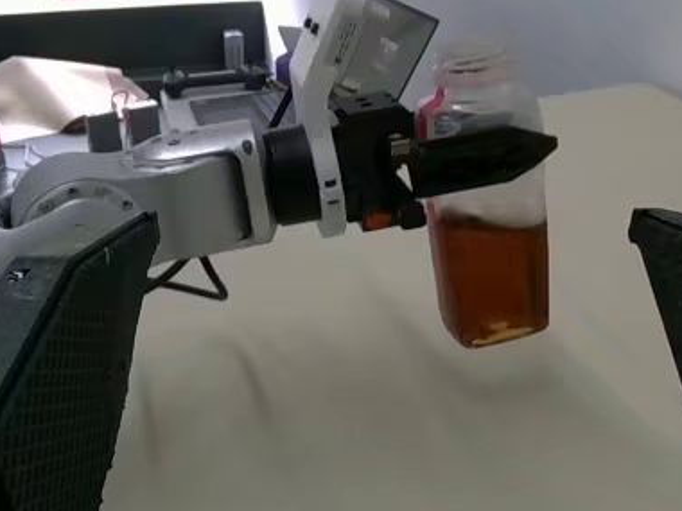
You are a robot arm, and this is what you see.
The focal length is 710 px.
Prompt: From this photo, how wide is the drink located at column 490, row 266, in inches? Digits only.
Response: 2.2

